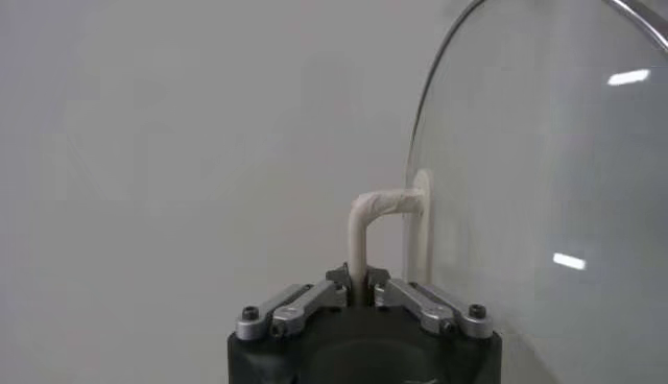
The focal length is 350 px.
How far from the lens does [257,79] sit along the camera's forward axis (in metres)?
0.480

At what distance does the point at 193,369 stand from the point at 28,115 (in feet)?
1.470

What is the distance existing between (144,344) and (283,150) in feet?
1.179

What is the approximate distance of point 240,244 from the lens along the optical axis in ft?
1.624

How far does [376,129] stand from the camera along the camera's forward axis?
0.472 m

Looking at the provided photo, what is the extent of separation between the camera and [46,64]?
49.8 cm

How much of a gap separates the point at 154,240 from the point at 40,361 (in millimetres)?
262

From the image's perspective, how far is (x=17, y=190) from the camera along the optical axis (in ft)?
1.672

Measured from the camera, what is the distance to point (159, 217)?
50.1 cm

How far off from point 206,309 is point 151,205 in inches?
6.77

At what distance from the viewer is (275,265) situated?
0.493 m

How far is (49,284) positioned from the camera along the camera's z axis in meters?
0.520

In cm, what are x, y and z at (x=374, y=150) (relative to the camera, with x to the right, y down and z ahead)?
(5.5, -6.4, 47.4)

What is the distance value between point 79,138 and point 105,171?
0.205 feet

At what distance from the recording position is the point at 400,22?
46.3 centimetres

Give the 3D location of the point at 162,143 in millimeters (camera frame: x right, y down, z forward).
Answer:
(-248, -78, 495)

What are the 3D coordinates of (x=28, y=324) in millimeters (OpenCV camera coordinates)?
(-464, 192, 519)

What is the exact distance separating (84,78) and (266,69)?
0.272 m
